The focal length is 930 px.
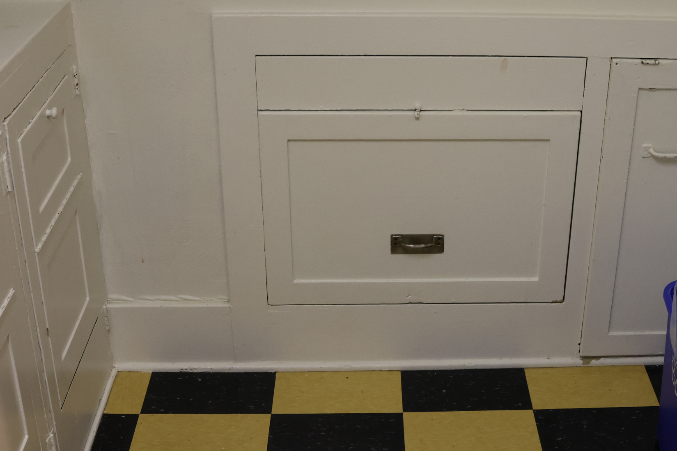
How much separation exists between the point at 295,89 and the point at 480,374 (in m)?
0.89

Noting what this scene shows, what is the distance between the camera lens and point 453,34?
210cm

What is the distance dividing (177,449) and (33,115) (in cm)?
83

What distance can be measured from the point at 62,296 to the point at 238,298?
1.66ft

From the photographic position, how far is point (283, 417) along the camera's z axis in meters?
2.29

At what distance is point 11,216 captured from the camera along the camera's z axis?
5.59 feet

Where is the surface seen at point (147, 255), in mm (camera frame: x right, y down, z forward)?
(-478, 76, 2397)

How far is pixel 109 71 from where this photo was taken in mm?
2194

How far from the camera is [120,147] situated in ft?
7.45

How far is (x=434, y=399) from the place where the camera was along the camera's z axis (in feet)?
7.65

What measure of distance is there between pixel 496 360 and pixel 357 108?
79cm

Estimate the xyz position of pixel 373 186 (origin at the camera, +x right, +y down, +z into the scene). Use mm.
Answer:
(87, -94, 2266)

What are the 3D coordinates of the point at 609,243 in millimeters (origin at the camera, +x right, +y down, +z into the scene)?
(682, 45, 2293)

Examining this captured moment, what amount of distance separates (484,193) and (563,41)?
0.42 m

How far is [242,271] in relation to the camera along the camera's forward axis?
7.80 feet

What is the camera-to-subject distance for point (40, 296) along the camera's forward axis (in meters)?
1.87

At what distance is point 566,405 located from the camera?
2290 millimetres

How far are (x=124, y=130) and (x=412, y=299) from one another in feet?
2.71
